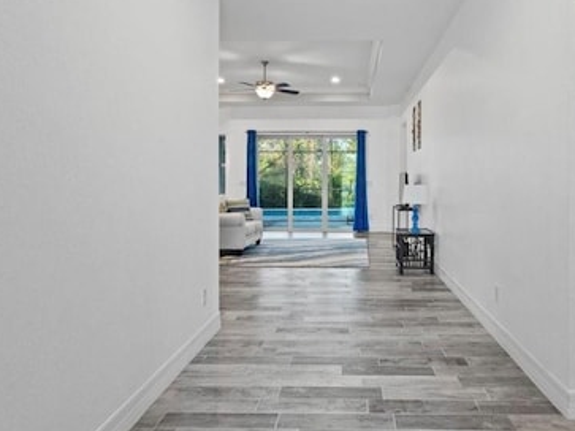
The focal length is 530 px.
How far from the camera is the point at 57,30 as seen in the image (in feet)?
6.20

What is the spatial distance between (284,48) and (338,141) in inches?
181

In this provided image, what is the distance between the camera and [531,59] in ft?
9.26

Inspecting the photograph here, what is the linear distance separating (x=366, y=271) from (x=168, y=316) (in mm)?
3850

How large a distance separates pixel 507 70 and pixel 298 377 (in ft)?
7.52

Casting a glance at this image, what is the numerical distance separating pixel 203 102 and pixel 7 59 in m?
2.04

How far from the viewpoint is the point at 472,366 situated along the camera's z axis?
10.4 feet

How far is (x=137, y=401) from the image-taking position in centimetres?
262

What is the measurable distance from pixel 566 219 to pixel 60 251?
2.17 m

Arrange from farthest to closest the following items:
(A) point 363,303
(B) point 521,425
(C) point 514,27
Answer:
(A) point 363,303 > (C) point 514,27 > (B) point 521,425

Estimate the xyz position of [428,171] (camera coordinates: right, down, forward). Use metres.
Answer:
(1.86, -0.58, 6.84)

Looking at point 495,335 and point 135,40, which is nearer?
point 135,40

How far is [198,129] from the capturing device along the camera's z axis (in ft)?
11.6

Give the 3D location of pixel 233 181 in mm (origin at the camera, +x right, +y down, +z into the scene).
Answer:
(-1115, -750, 11575)

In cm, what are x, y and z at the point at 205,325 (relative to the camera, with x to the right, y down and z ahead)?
(-53, 72, 371)

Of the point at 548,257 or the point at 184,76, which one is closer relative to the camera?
the point at 548,257

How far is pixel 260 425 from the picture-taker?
8.32 feet

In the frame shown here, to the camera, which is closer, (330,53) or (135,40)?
(135,40)

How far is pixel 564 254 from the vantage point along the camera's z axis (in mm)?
2478

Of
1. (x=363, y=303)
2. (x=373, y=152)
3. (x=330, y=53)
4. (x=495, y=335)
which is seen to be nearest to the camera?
(x=495, y=335)

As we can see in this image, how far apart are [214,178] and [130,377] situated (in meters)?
1.74

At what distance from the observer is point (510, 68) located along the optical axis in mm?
3203

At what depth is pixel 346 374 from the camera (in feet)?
10.2
